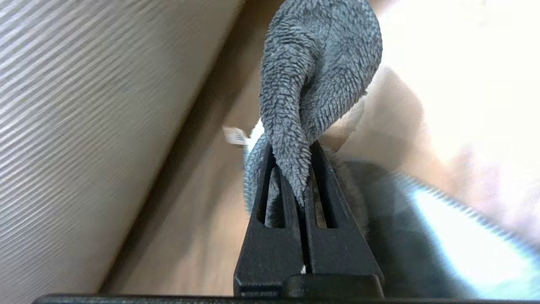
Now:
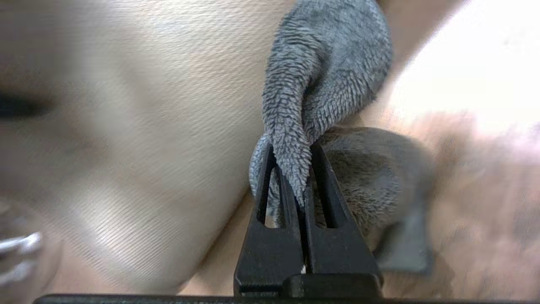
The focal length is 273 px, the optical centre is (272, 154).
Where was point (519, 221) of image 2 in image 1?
out of view
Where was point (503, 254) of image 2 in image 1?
out of view
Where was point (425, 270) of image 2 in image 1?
out of view
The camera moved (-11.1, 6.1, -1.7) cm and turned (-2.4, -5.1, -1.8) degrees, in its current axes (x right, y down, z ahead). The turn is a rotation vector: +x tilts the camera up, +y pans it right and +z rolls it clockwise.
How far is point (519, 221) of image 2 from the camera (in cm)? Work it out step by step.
Match in image 1: out of view, so can't triangulate
Depth by eye ≈ 19.4 cm
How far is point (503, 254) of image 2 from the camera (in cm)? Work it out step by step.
Match in image 1: out of view, so can't triangulate
Depth by eye ≈ 19.8 cm
